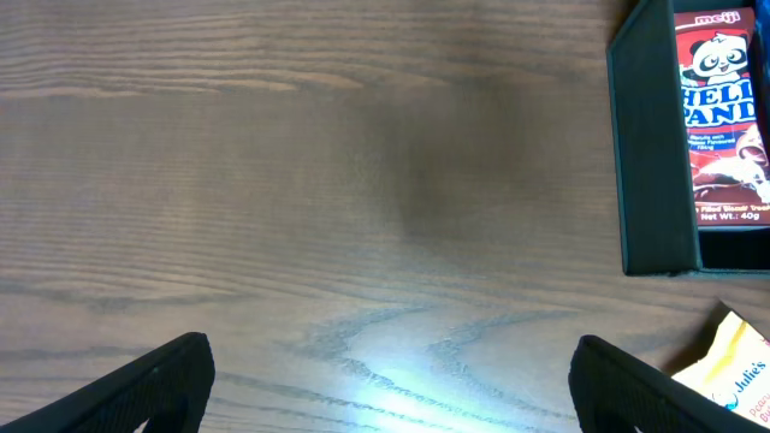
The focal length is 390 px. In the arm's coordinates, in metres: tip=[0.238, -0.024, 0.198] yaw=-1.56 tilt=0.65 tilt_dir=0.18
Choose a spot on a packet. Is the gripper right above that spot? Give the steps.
Packet: at (728, 377)
Going straight down, the gripper lands at: (421, 311)
Gap right in the image ~ 0.197 m
Gap up in the image ~ -0.038 m
Image right, in the arm's axes = (cos(yaw), sin(yaw)) = (cos(-1.56), sin(-1.56)) = (0.011, -1.000)
Image up, in the arm's axes = (-sin(yaw), cos(yaw)) = (1.000, 0.011)
Move = gap right * image right + gap up * image up = 0.197 * (0.011, -1.000) + (-0.038) * (1.000, 0.011) = (-0.036, -0.197) m
Goal = tip + move = (0.238, -0.024) + (-0.036, -0.197) = (0.202, -0.221) m
Distance to move = sqrt((-0.036)**2 + (-0.197)**2) = 0.200 m
Lined up (within 0.02 m)? 0.200 >= 0.02, so no
